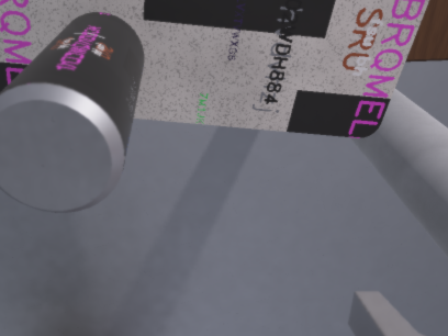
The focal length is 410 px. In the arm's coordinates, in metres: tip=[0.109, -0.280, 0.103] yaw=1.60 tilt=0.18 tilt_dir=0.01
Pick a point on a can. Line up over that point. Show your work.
Can: pixel (66, 118)
Going straight down, the gripper lands at: (171, 82)
Gap right in the picture ≈ -0.034 m
Gap up in the picture ≈ 0.034 m, ignoring height (the point only appears below the landing spot because of the viewpoint)
Picture right, in the arm's axes = (cos(yaw), sin(yaw)) = (cos(1.60), sin(1.60)) = (-0.029, 1.000)
Picture up, in the arm's axes = (-sin(yaw), cos(yaw)) = (-1.000, -0.029)
Move = gap right * picture right + gap up * picture up = -0.034 * (-0.029, 1.000) + 0.034 * (-1.000, -0.029) = (-0.033, -0.035) m
New position = tip + move = (0.109, -0.280) + (-0.033, -0.035) = (0.076, -0.315) m
Distance to move = sqrt((-0.033)^2 + (-0.035)^2) = 0.048 m
Lined up before moving (within 0.02 m)? 0.048 >= 0.02, so no
